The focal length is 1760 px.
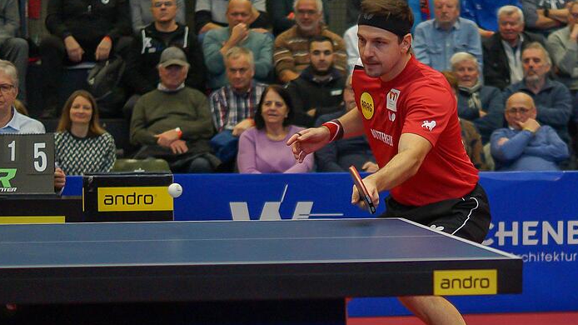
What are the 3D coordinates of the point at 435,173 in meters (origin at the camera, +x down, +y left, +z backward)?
(0.05, -0.69, -8.26)

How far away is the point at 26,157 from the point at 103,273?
4.50 m

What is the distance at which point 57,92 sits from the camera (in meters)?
17.1

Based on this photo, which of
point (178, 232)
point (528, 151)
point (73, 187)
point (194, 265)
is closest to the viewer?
point (194, 265)

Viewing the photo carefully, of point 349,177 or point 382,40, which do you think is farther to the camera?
point 349,177

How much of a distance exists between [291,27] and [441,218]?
919 cm

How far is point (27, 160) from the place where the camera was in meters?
9.58

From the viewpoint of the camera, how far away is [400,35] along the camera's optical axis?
8.08m

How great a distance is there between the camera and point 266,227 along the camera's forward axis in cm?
731

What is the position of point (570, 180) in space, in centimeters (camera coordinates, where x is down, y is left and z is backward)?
(13, -209, -1315)

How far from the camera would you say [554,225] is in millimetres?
13105

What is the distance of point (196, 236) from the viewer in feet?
22.2

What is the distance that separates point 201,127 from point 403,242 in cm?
930

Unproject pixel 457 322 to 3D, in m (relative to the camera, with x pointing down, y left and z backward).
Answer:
(0.69, -0.73, -7.60)

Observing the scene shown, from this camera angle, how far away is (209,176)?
12761mm

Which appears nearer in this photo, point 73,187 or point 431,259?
point 431,259

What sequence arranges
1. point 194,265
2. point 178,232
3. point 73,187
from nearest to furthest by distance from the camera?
point 194,265 → point 178,232 → point 73,187

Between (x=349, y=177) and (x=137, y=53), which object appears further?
(x=137, y=53)

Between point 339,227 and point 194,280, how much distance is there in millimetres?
2001

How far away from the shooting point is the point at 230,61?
51.2ft

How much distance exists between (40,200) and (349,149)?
219 inches

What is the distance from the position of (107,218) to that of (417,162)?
2682 mm

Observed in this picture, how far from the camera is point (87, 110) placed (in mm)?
14095
